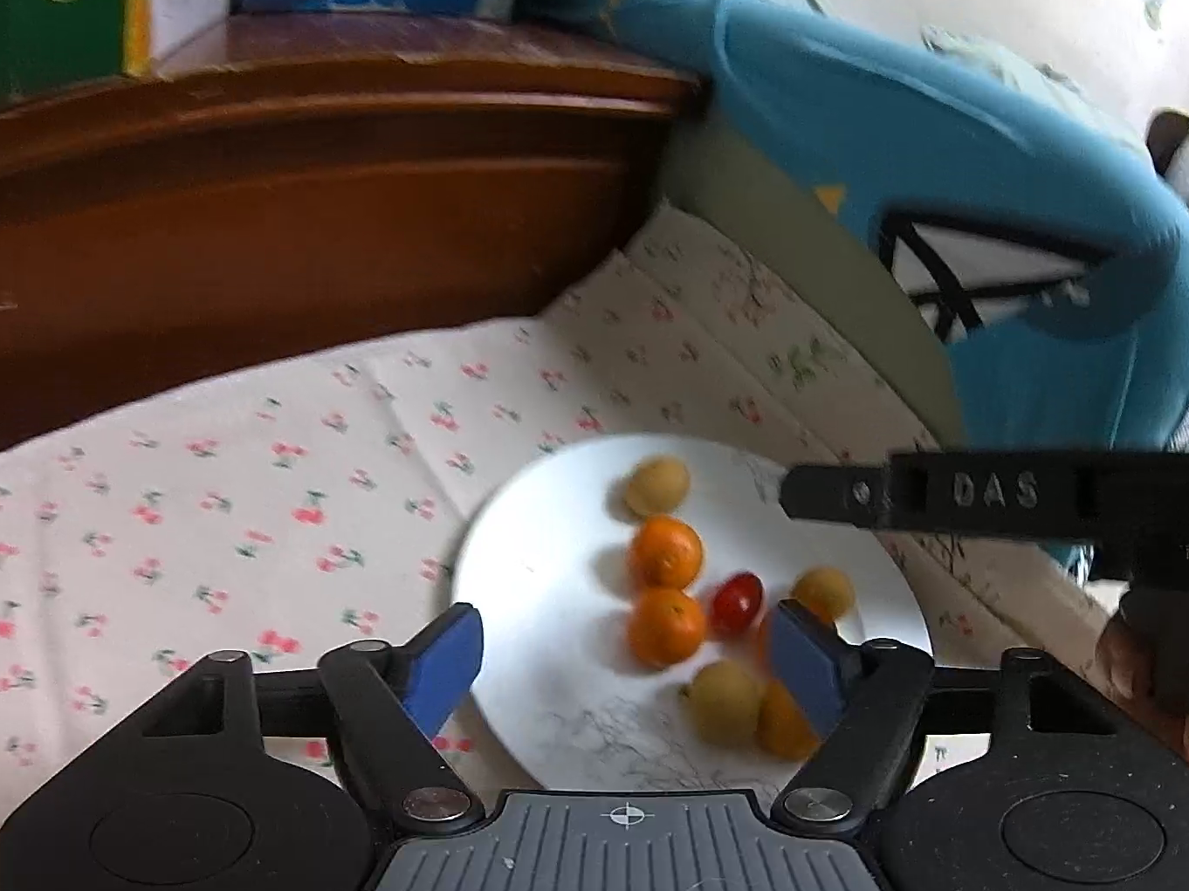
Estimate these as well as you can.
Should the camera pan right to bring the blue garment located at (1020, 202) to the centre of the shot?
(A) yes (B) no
A
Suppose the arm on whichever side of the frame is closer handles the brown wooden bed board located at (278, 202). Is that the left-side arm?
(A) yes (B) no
A
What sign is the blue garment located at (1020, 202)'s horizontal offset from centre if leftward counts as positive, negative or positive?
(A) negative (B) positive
A
